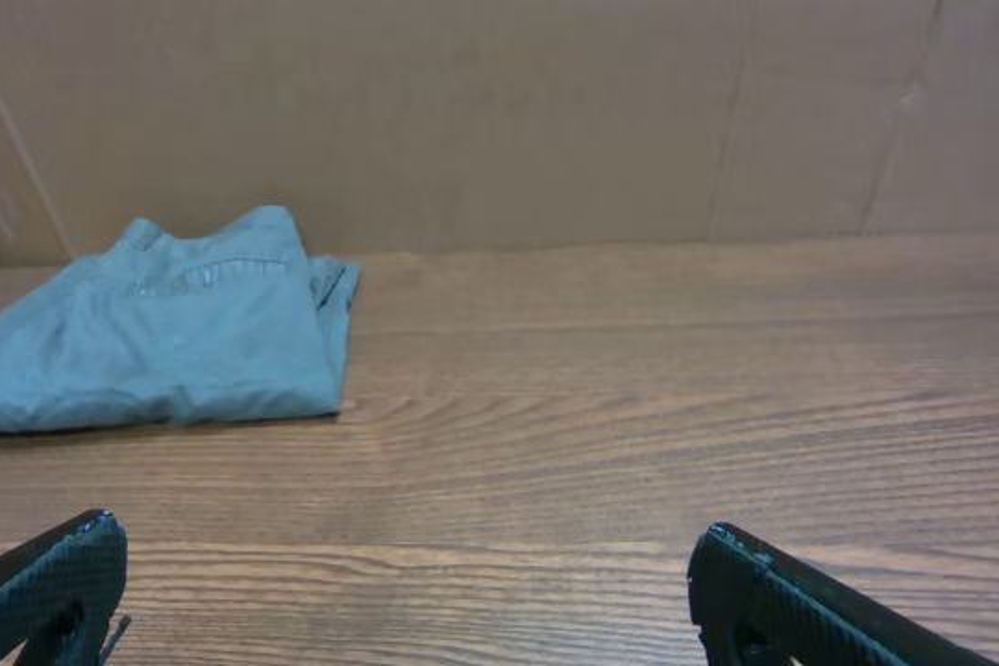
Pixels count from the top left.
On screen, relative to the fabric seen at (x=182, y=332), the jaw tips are lower.
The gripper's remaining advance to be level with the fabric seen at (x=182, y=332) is 12.7 in.
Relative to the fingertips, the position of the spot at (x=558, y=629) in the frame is lower.
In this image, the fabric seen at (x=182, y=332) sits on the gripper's left.
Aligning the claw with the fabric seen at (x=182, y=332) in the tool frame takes 6.6 in to the left and 4.7 in down.
